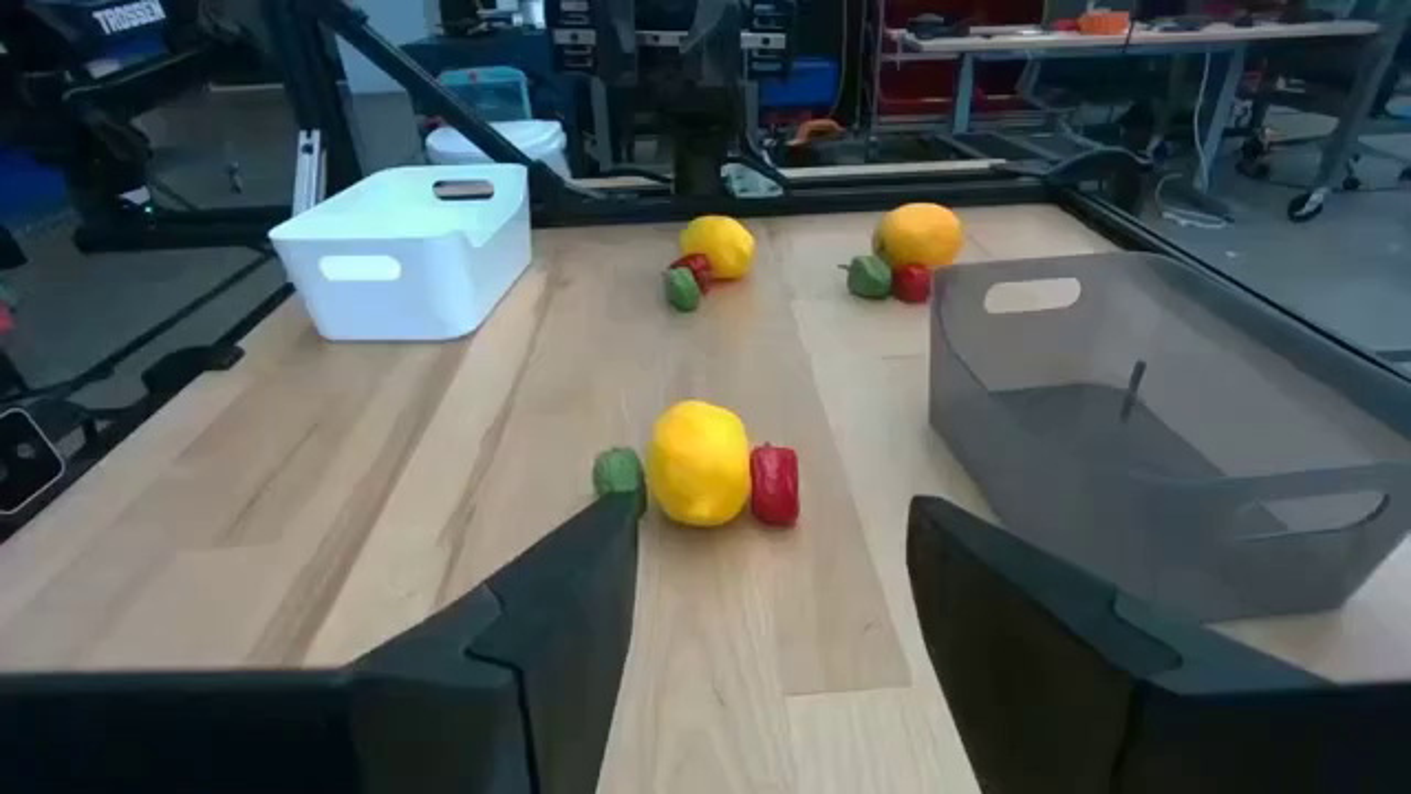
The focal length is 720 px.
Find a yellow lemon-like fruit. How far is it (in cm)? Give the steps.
Pixel: (697, 453)
Opposite edges: (698, 402), (698, 526)
Size in the image = 526 - 402 = 124 px
True size ~ 5.7 cm
Distance = focal length * true size / size in the image = 720 * 5.7 / 124 = 33.1 cm
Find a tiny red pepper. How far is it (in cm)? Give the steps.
Pixel: (772, 459)
Opposite edges: (772, 446), (776, 523)
Size in the image = sqrt((776 - 772)**2 + (523 - 446)**2) = 77 px
True size ~ 3.6 cm
Distance = focal length * true size / size in the image = 720 * 3.6 / 77 = 33.7 cm
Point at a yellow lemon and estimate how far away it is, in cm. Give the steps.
Pixel: (918, 234)
Opposite edges: (874, 235), (962, 235)
Size in the image = 962 - 874 = 88 px
True size ~ 6.9 cm
Distance = focal length * true size / size in the image = 720 * 6.9 / 88 = 56.5 cm
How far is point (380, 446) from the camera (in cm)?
40.6
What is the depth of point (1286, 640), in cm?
27.1
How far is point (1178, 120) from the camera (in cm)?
366.9
